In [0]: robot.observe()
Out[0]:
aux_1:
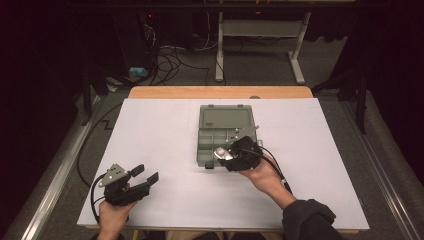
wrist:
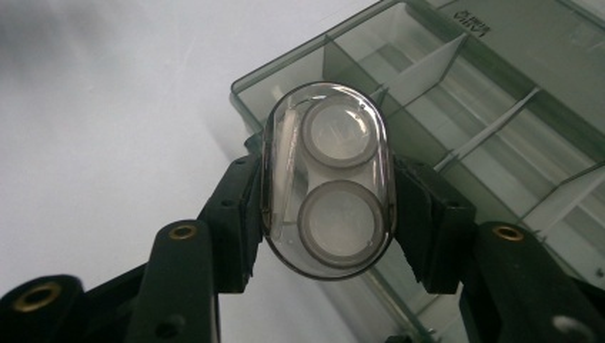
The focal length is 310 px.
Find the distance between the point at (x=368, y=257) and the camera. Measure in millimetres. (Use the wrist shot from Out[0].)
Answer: About 82 mm
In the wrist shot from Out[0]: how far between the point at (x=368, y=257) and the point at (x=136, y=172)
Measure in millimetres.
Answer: About 161 mm
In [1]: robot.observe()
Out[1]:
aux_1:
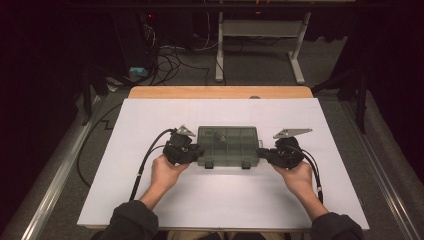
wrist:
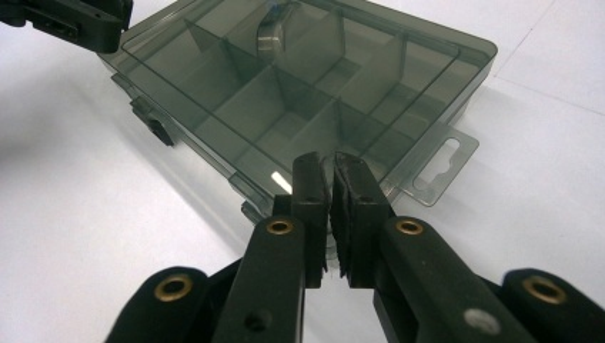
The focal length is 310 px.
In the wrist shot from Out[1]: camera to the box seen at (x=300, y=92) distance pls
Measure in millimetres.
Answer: About 178 mm
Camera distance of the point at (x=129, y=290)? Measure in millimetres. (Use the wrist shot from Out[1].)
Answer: About 173 mm
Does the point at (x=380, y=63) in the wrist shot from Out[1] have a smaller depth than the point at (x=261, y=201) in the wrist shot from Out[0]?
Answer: No
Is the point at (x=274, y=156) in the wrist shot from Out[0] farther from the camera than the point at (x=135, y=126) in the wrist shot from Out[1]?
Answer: No
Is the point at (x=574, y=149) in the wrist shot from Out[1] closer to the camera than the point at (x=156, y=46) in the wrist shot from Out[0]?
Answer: Yes
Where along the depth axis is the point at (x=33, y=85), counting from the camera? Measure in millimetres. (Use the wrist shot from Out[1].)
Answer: About 292 mm
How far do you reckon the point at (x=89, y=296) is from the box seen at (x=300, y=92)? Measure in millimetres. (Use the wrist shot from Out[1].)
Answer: About 168 mm
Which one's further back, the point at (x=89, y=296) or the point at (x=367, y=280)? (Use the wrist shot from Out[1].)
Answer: The point at (x=89, y=296)
